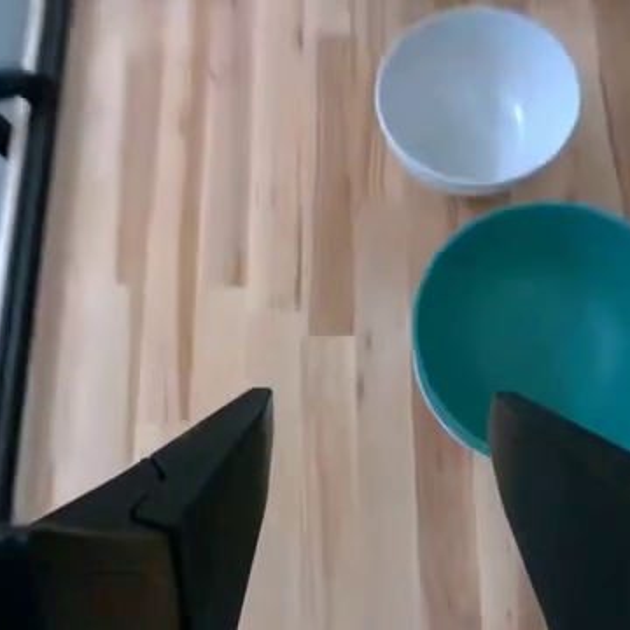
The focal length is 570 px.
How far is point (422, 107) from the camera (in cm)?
46.9
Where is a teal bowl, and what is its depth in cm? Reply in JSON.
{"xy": [555, 314], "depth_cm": 38.9}
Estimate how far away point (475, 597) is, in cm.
41.2
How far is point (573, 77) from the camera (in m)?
0.422
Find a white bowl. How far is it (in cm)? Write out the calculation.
Location: (478, 90)
Endpoints: (388, 142), (566, 53)
Span in the image = √((566 − 388)² + (142 − 53)²) = 199 px
Real span ≈ 15.1 cm
Depth = focal length × real span ÷ span in the image = 570 × 15.1 ÷ 199 = 43.3 cm
